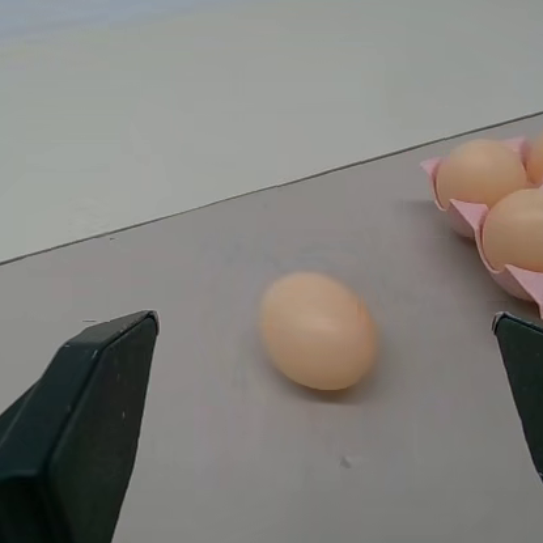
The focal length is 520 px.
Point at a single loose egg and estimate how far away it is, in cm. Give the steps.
Pixel: (318, 329)
Edges: (259, 331), (376, 331)
Span in pixels = 376 - 259 = 117 px
True span ≈ 4.2 cm
Depth = focal length · true span / span in pixels = 520 · 4.2 / 117 = 18.7 cm
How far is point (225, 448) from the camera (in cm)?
17.4
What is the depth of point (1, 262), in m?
0.257
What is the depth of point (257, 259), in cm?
24.8
